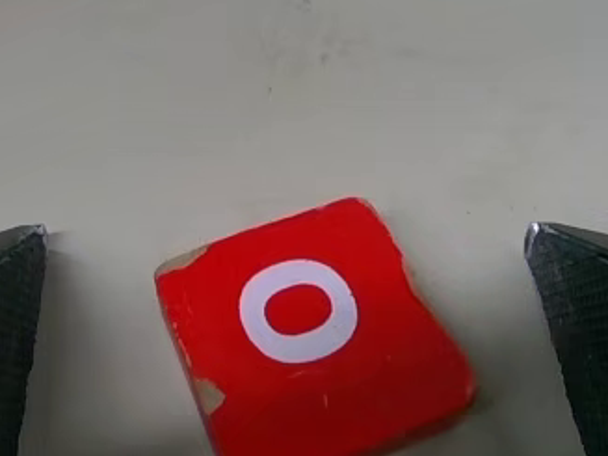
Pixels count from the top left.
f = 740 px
What's the camera's distance to point (436, 228)?

Maybe 10.8 centimeters.

Tell me the distance from the viewpoint to point (166, 15).

Its depth is about 12.6 centimeters.

Estimate how far point (166, 15) lies from point (436, 228) in the physical scene.

It's about 5.9 centimeters.

